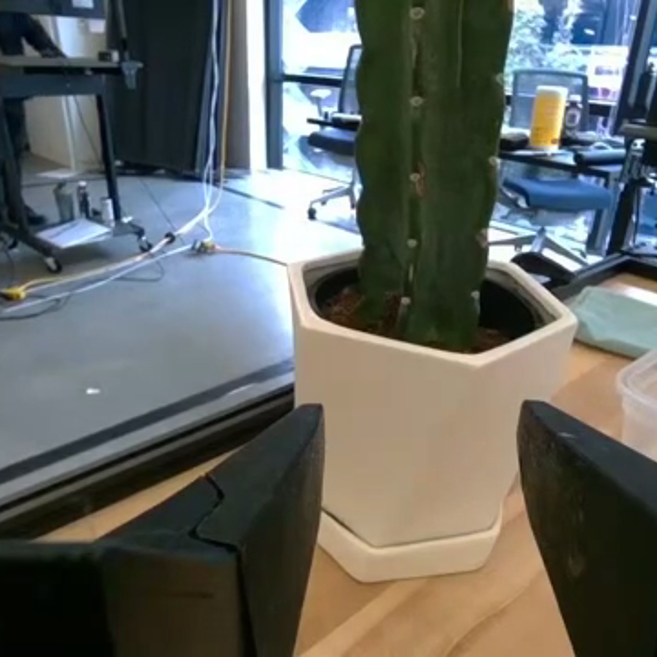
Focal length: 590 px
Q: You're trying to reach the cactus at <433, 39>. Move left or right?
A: right
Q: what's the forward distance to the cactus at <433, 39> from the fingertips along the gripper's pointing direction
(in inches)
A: approx. 5.9 in
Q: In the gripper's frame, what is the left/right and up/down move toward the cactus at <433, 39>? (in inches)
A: right by 0.7 in / up by 3.3 in
